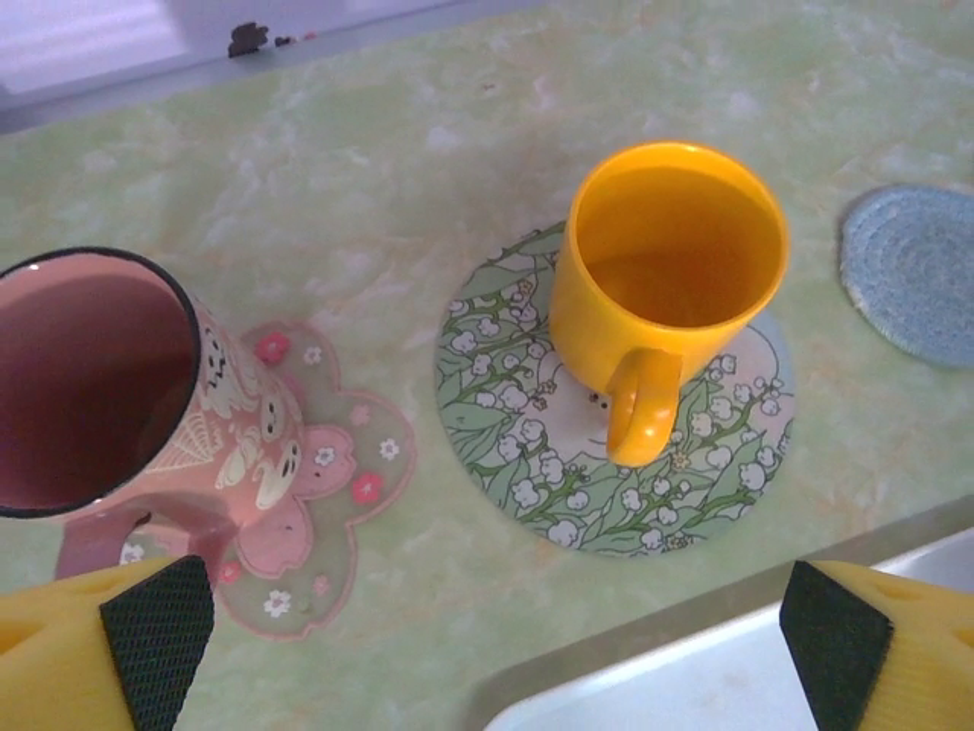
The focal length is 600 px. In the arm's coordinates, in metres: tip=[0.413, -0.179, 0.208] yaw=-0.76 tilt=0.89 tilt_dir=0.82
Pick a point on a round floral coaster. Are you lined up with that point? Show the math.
Round floral coaster: at (525, 427)
Spot straight below the gripper: (497, 585)
Error right in the image ≈ 0.013 m
Error up in the image ≈ 0.073 m
Image right, in the arm's axes = (cos(yaw), sin(yaw)) = (cos(-0.76), sin(-0.76)) = (0.725, -0.689)
Image up, in the arm's axes = (-sin(yaw), cos(yaw)) = (0.689, 0.725)
Move = error right × image right + error up × image up = 0.013 × (0.725, -0.689) + 0.073 × (0.689, 0.725) = (0.060, 0.044) m
Target = tip + move = (0.413, -0.179) + (0.060, 0.044) = (0.473, -0.135) m
Distance to move = √(0.060² + 0.044²) = 0.074 m
Lined up (within 0.02 m)? 0.074 ≥ 0.02, so no
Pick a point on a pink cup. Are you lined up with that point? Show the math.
Pink cup: at (143, 418)
Spot straight below the gripper: (497, 585)
Error right in the image ≈ -0.167 m
Error up in the image ≈ 0.070 m
Image right, in the arm's axes = (cos(yaw), sin(yaw)) = (cos(-0.76), sin(-0.76)) = (0.725, -0.689)
Image up, in the arm's axes = (-sin(yaw), cos(yaw)) = (0.689, 0.725)
Move = error right × image right + error up × image up = -0.167 × (0.725, -0.689) + 0.070 × (0.689, 0.725) = (-0.073, 0.166) m
Target = tip + move = (0.413, -0.179) + (-0.073, 0.166) = (0.340, -0.013) m
Distance to move = √((-0.073)² + 0.166²) = 0.181 m
Lined up (within 0.02 m)? 0.181 ≥ 0.02, so no
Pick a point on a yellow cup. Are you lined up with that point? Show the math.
Yellow cup: at (674, 250)
Spot straight below the gripper: (497, 585)
Error right in the image ≈ 0.084 m
Error up in the image ≈ 0.150 m
Image right, in the arm's axes = (cos(yaw), sin(yaw)) = (cos(-0.76), sin(-0.76)) = (0.725, -0.689)
Image up, in the arm's axes = (-sin(yaw), cos(yaw)) = (0.689, 0.725)
Move = error right × image right + error up × image up = 0.084 × (0.725, -0.689) + 0.150 × (0.689, 0.725) = (0.164, 0.051) m
Target = tip + move = (0.413, -0.179) + (0.164, 0.051) = (0.577, -0.128) m
Distance to move = √(0.164² + 0.051²) = 0.172 m
Lined up (within 0.02 m)? 0.172 ≥ 0.02, so no
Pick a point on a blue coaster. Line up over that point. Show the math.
Blue coaster: at (907, 236)
Spot straight below the gripper: (497, 585)
Error right in the image ≈ 0.223 m
Error up in the image ≈ 0.182 m
Image right, in the arm's axes = (cos(yaw), sin(yaw)) = (cos(-0.76), sin(-0.76)) = (0.725, -0.689)
Image up, in the arm's axes = (-sin(yaw), cos(yaw)) = (0.689, 0.725)
Move = error right × image right + error up × image up = 0.223 × (0.725, -0.689) + 0.182 × (0.689, 0.725) = (0.287, -0.022) m
Target = tip + move = (0.413, -0.179) + (0.287, -0.022) = (0.700, -0.201) m
Distance to move = √(0.287² + (-0.022)²) = 0.288 m
Lined up to begin with (within 0.02 m)? 0.288 ≥ 0.02, so no
